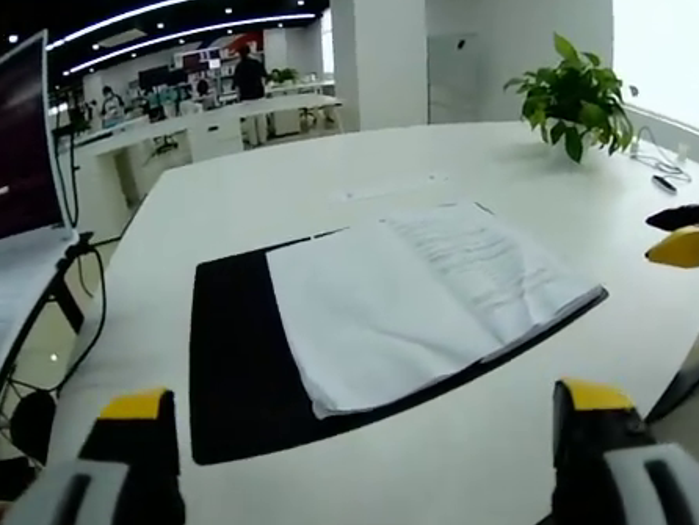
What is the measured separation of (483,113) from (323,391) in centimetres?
337.5

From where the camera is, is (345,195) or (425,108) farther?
(425,108)

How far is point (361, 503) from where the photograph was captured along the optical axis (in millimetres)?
190

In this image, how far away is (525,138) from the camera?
1.039 meters

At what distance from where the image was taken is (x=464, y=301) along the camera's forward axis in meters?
0.346

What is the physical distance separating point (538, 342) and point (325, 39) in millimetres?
6839

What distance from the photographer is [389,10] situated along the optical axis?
2258 mm

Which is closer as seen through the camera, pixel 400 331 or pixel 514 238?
pixel 400 331

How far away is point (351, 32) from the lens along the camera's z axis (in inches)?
92.76

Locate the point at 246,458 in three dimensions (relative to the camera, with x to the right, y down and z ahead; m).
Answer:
(-0.083, 0.158, 0.223)

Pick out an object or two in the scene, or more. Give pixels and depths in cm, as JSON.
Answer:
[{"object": "folder", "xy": [231, 350], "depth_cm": 32.5}, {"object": "plant", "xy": [575, 101], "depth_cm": 65.4}, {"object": "pages", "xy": [408, 290], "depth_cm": 37.4}, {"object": "white bench", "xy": [517, 163], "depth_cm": 77.5}]

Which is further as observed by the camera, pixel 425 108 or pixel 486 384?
pixel 425 108

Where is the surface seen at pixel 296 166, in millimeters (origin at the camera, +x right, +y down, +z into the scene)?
(-140, -251, 839)

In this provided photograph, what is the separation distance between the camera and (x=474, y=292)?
355 mm

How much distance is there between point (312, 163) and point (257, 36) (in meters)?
6.488

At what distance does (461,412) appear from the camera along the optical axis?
0.805 ft

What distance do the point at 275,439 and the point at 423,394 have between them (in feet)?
0.432

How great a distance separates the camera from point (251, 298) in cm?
39.6
